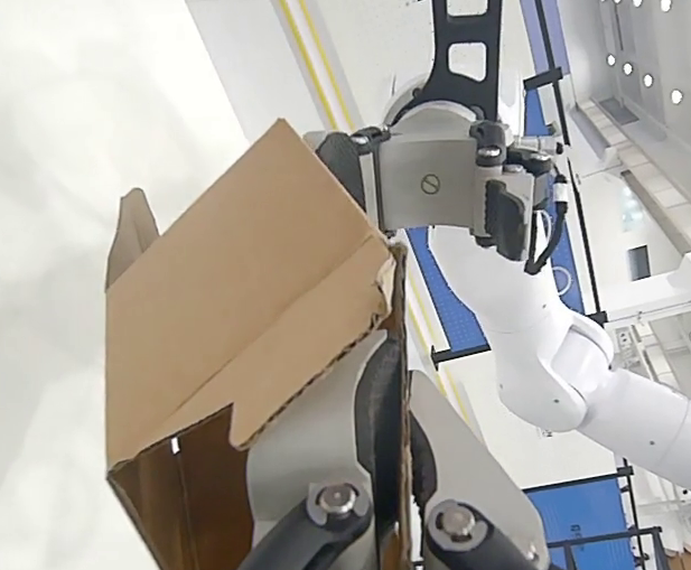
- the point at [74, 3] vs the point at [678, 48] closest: the point at [74, 3]
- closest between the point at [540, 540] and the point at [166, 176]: the point at [540, 540]
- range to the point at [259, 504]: 4 inches
